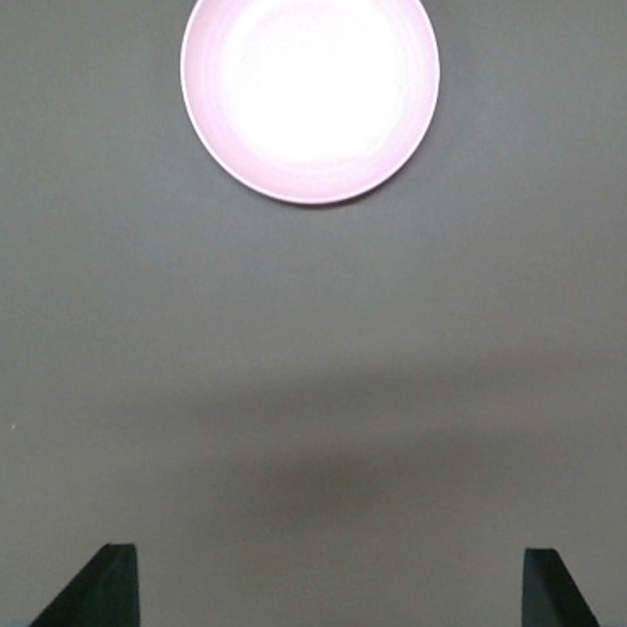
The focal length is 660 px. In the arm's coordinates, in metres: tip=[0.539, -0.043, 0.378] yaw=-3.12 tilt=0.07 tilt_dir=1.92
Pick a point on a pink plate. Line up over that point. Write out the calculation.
Pink plate: at (312, 69)
Where the gripper would land: (351, 316)
Error right in the image ≈ -0.025 m
Error up in the image ≈ 0.197 m
Image right, in the arm's axes = (cos(yaw), sin(yaw)) = (cos(-3.12), sin(-3.12)) = (-1.000, -0.022)
Image up, in the arm's axes = (-sin(yaw), cos(yaw)) = (0.022, -1.000)
Move = error right × image right + error up × image up = -0.025 × (-1.000, -0.022) + 0.197 × (0.022, -1.000) = (0.029, -0.196) m
Goal = tip + move = (0.539, -0.043) + (0.029, -0.196) = (0.568, -0.239) m
Length of the move = √(0.029² + (-0.196)²) = 0.198 m
Lined up already (within 0.02 m)? 0.198 ≥ 0.02, so no
